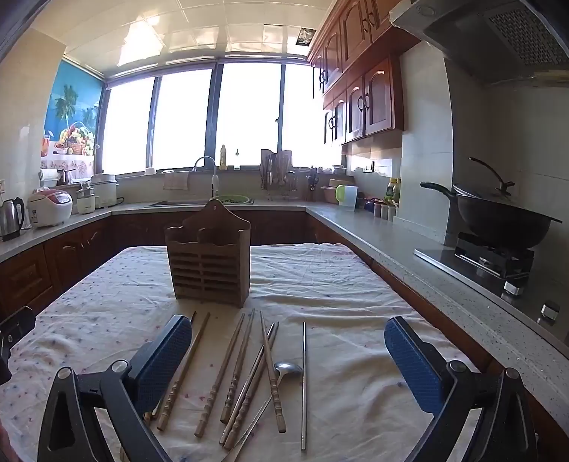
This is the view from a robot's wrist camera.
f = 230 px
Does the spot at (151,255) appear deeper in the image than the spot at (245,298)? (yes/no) Yes
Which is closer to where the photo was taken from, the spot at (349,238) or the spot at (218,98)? The spot at (349,238) is closer to the camera.
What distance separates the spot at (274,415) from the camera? 180 mm from the camera.
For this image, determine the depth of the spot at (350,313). That's 380 mm.
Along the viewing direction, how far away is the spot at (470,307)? About 273 mm from the camera.
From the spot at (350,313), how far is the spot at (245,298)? Somewhere around 197 mm.
